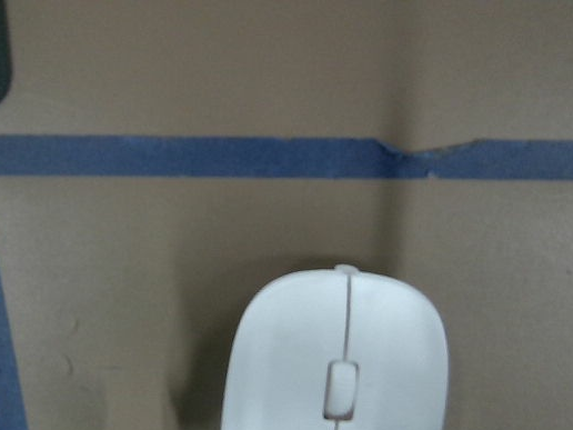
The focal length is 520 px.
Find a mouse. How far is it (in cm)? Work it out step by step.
Location: (333, 416)
Edge pixels: (225, 393), (443, 415)
Size in pixels = √((443 − 225)² + (415 − 393)²) = 219 px
Actual size ≈ 5.7 cm
Depth = focal length × actual size / size in pixels = 520 × 5.7 / 219 = 13.5 cm
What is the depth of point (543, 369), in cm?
15.2
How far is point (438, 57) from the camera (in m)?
0.120
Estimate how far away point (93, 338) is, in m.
0.145
